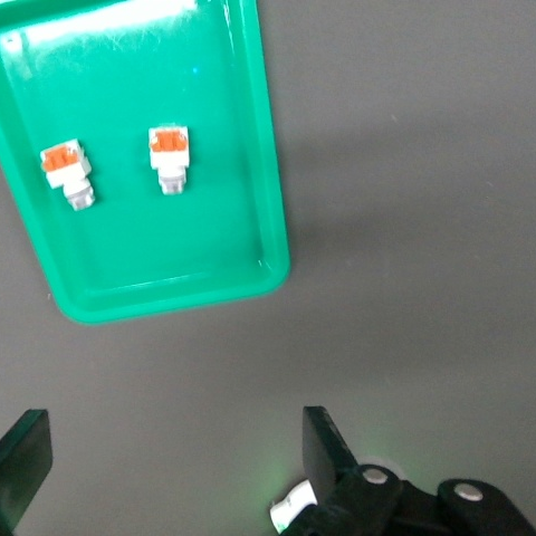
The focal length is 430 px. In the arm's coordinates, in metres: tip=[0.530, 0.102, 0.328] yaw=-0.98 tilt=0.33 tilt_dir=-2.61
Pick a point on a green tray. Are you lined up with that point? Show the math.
Green tray: pixel (88, 72)
Where the gripper would land: (201, 206)
Gap right in the image ≈ -0.104 m
Gap up in the image ≈ 0.134 m
Image right, in the arm's axes = (cos(yaw), sin(yaw)) = (cos(-0.98), sin(-0.98)) = (0.557, -0.830)
Image up, in the arm's axes = (-sin(yaw), cos(yaw)) = (0.830, 0.557)
Move = gap right * image right + gap up * image up = -0.104 * (0.557, -0.830) + 0.134 * (0.830, 0.557) = (0.053, 0.161) m
Target = tip + move = (0.530, 0.102) + (0.053, 0.161) = (0.583, 0.263) m
Distance to move = sqrt(0.053^2 + 0.161^2) = 0.169 m
Lined up (within 0.02 m)? 0.169 >= 0.02, so no
